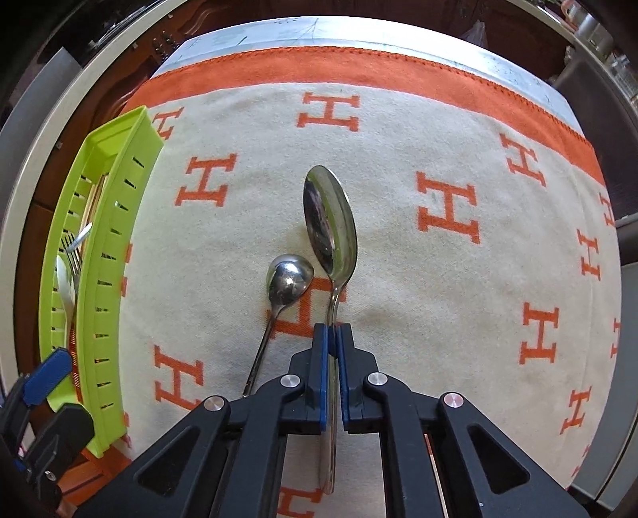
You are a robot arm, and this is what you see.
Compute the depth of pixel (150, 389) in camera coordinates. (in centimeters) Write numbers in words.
Fourteen centimetres.
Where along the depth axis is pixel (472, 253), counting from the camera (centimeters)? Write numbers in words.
Fourteen centimetres.
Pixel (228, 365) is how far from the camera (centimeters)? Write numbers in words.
Fourteen centimetres.
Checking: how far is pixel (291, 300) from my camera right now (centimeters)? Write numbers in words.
Fourteen centimetres.
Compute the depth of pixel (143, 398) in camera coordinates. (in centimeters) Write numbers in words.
Thirteen centimetres.
